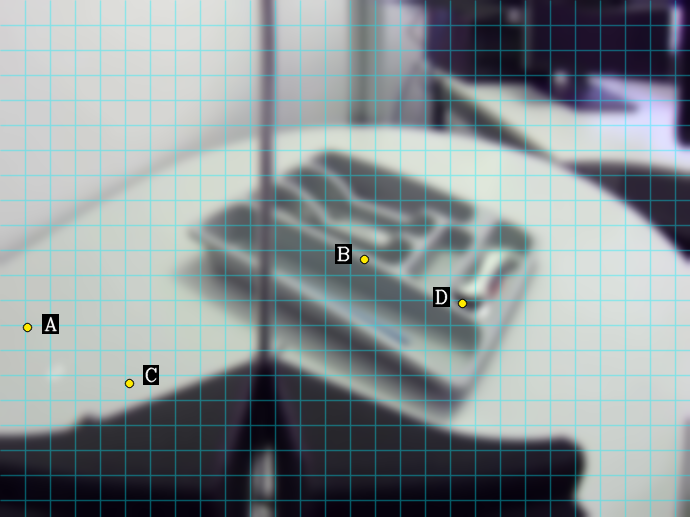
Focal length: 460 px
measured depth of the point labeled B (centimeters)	48.9
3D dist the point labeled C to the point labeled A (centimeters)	17.6
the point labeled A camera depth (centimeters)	44.1
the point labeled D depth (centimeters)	49.8
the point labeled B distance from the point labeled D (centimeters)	12.2
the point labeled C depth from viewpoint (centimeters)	39.8
